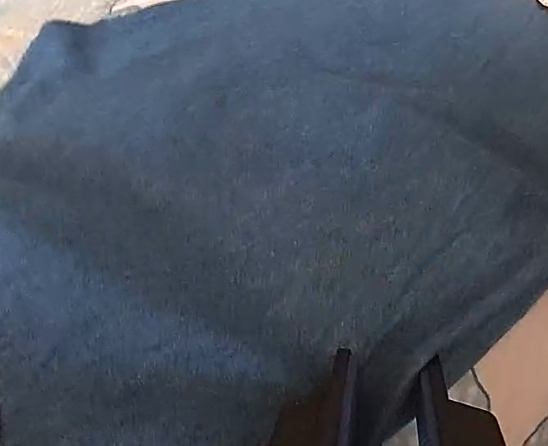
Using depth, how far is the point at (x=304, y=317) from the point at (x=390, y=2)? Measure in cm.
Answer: The distance is about 17.5 centimetres.
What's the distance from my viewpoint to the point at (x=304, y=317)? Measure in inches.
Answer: Roughly 5.1 inches.
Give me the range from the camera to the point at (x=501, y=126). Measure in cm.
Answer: Close to 17.3 centimetres.
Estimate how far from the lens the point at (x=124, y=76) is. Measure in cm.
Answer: That's 20.2 centimetres.
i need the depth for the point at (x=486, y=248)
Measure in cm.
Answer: Estimated at 14.3 centimetres.
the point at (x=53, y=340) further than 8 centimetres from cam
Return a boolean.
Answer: true
